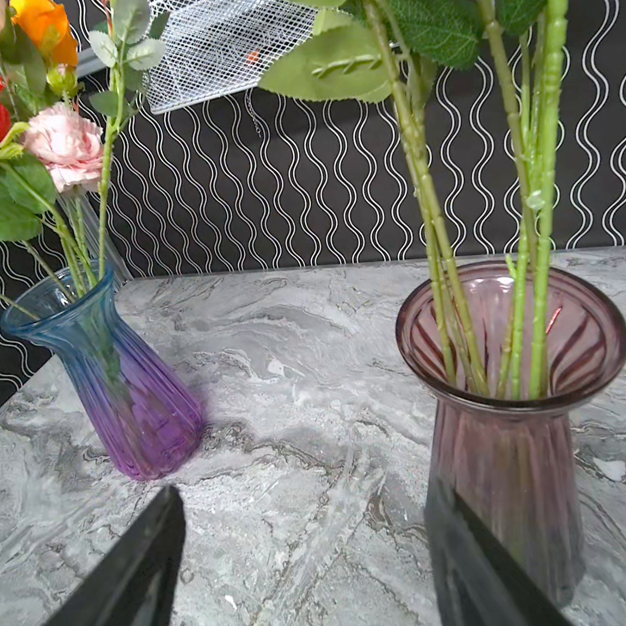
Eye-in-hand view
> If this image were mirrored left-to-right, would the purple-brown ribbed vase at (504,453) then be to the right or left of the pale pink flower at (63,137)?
left
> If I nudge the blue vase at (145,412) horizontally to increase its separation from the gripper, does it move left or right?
left
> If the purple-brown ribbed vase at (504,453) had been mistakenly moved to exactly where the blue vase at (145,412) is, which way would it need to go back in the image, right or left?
right
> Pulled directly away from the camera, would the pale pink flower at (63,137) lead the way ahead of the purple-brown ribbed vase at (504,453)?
yes
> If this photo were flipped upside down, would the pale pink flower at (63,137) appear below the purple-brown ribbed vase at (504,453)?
yes
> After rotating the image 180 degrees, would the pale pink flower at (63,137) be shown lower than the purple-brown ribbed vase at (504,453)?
yes
